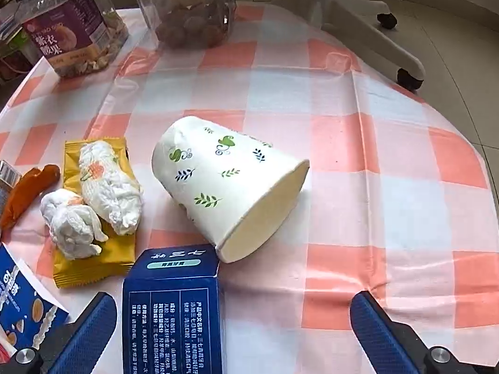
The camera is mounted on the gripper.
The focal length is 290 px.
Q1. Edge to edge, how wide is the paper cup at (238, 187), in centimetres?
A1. 9.4 cm

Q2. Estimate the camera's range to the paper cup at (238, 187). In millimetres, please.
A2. 149 mm

